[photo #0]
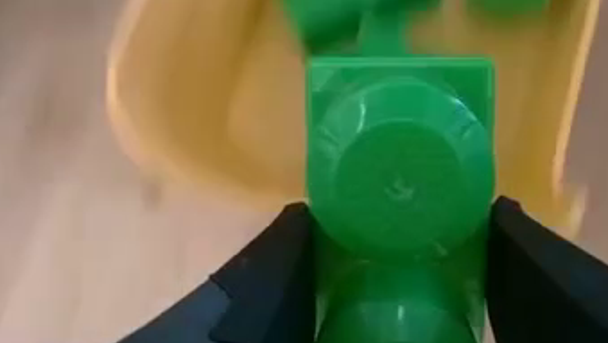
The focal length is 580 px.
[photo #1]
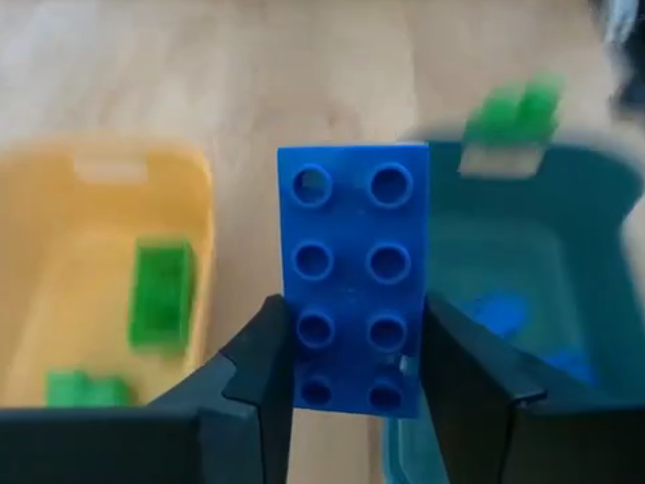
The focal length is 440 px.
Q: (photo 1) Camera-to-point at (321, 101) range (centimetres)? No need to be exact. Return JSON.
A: {"result_cm": 37}
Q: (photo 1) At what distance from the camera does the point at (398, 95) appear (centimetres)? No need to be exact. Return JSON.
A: {"result_cm": 38}
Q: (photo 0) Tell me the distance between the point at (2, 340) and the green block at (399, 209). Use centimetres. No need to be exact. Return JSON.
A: {"result_cm": 22}
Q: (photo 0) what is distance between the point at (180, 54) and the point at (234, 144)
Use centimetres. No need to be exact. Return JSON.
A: {"result_cm": 5}
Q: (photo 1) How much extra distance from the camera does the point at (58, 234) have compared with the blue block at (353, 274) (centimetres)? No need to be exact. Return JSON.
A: {"result_cm": 20}
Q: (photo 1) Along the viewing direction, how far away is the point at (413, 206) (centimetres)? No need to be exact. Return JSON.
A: {"result_cm": 9}
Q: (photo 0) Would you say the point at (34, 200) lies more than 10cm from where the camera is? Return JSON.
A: {"result": true}
